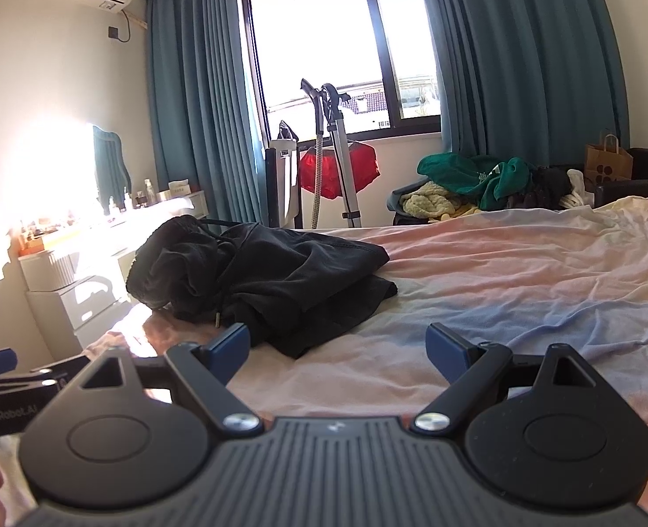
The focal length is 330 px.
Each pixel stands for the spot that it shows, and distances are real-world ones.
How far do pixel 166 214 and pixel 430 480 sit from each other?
5.920ft

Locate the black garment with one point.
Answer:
[262,277]

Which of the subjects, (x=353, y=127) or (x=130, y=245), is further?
(x=353, y=127)

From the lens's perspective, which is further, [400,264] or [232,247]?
[400,264]

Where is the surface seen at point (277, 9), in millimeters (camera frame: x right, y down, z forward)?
(-346, -1755, 1758)

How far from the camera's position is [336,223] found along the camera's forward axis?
196.0 cm

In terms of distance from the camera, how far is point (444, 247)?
0.614 m

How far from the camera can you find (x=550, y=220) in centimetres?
60.1

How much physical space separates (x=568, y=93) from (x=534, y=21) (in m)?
0.479

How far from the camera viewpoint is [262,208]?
1961mm

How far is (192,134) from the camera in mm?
1931

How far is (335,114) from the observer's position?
121.2cm

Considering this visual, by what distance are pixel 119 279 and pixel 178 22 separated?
5.984 feet

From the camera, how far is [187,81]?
5.941 feet

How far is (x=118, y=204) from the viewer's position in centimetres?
167.2

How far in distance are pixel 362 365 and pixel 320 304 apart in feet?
0.439

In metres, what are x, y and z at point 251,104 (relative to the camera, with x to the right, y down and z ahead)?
(-0.452, -0.968, 1.809)

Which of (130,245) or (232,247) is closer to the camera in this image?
(232,247)
